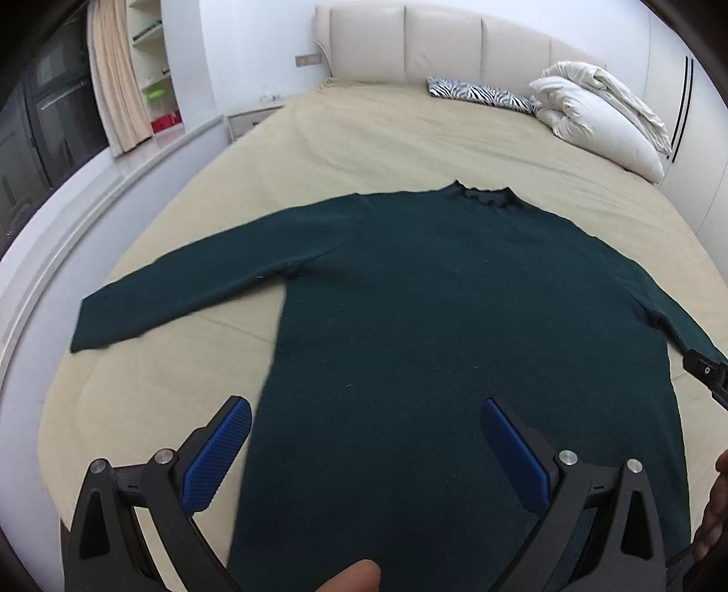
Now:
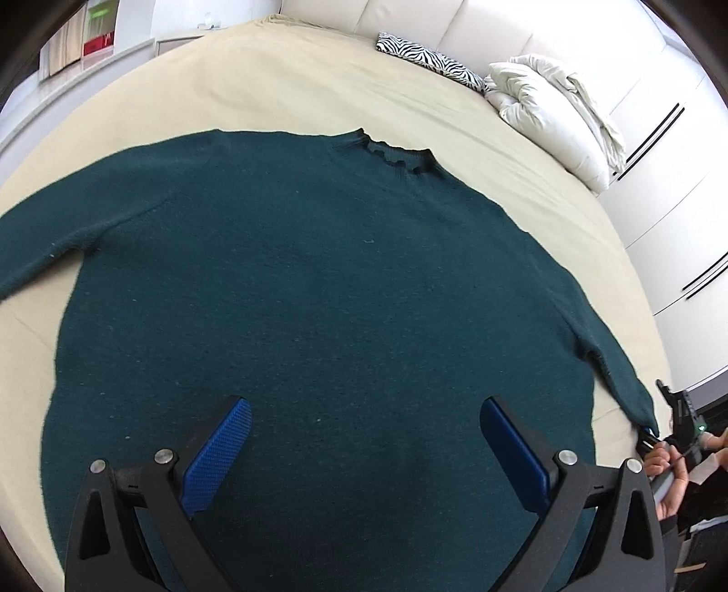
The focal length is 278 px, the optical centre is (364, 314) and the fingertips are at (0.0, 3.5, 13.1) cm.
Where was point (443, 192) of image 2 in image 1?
[526, 218]
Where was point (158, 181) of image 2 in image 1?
[329, 230]
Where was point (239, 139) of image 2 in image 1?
[375, 199]
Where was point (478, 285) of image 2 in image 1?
[562, 281]
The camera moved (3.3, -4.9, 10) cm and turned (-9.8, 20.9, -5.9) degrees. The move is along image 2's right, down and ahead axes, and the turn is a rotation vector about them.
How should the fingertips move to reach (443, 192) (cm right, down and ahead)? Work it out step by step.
Same point in image 1: (526, 218)
Lens distortion: too large to triangulate
Depth by eye ≈ 29.2 cm
Right of the camera ≈ 9.2 cm
Down from the camera ≈ -14.1 cm
From the fingertips = (right, down, depth) - fingertips = (9.2, -14.1, 29.2) - (0.0, 3.5, 13.1) = (9.2, -17.6, 16.1) cm
Between the fingers? no
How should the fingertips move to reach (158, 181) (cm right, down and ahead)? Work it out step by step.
Same point in image 1: (329, 230)
Lens distortion: too large to triangulate
Depth by eye ≈ 16.1 cm
Right of the camera ≈ -16.8 cm
Down from the camera ≈ -10.8 cm
From the fingertips = (right, down, depth) - fingertips = (-16.8, -10.8, 16.1) - (0.0, 3.5, 13.1) = (-16.8, -14.3, 3.0) cm
Between the fingers? no
